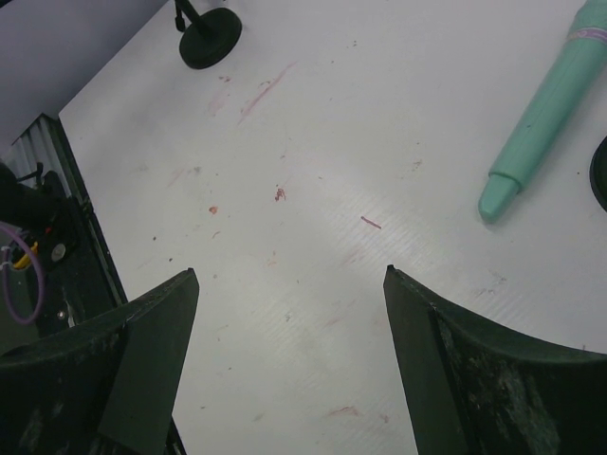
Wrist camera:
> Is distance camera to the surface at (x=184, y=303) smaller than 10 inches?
yes
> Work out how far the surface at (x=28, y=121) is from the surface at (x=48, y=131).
0.078 meters
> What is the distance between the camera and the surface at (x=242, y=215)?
0.436 meters
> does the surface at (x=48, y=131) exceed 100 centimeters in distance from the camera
no
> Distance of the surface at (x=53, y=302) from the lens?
0.522 meters
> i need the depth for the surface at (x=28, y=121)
0.754 meters
